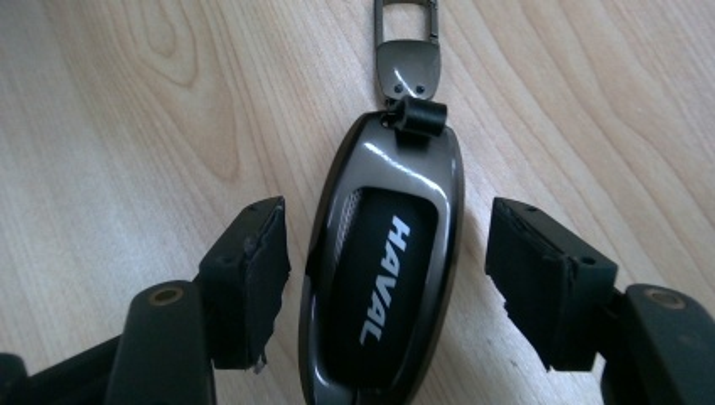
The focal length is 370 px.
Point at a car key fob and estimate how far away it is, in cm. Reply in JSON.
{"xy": [388, 216], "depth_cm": 10.1}
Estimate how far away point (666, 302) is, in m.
0.061
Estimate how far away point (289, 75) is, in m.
0.124
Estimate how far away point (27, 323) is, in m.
0.117
